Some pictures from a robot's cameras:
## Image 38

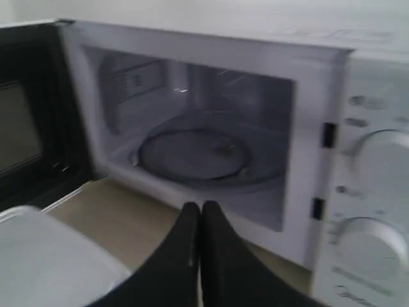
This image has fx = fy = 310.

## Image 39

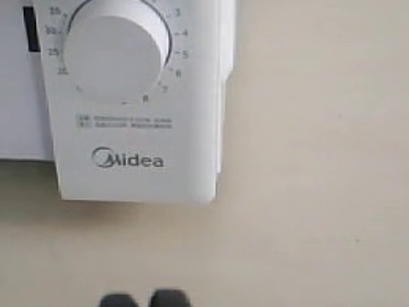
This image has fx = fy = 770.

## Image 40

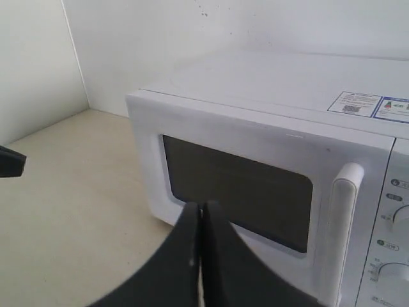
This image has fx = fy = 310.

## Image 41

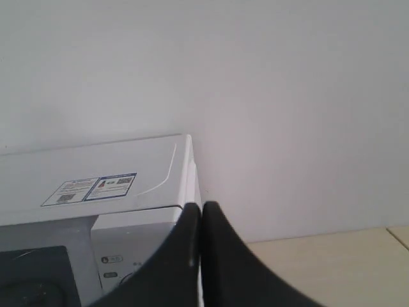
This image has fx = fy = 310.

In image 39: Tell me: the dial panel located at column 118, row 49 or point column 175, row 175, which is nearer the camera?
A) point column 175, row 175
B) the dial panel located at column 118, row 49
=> B)
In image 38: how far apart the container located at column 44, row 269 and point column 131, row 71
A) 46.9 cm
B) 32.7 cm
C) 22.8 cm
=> B)
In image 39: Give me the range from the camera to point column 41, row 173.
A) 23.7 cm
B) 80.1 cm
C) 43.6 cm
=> C)
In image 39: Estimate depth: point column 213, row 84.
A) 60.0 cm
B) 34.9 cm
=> B)
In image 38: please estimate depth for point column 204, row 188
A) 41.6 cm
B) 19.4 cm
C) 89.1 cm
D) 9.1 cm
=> A)
